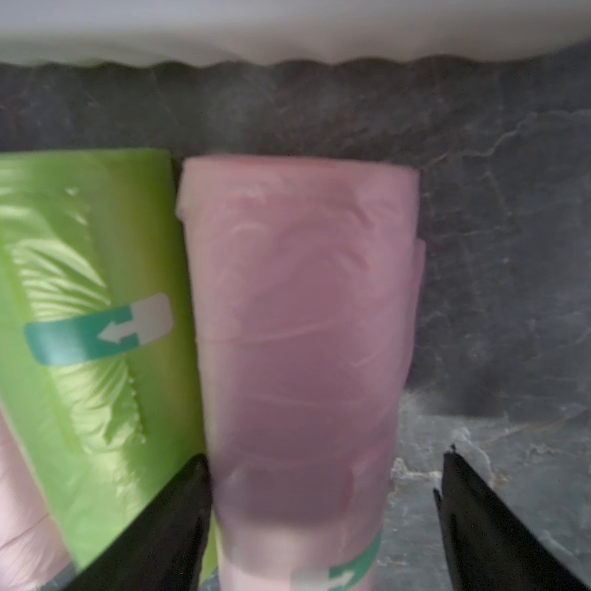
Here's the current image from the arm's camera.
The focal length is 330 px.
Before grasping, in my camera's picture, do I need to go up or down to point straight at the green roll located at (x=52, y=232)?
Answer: up
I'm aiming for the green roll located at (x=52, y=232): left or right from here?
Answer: left
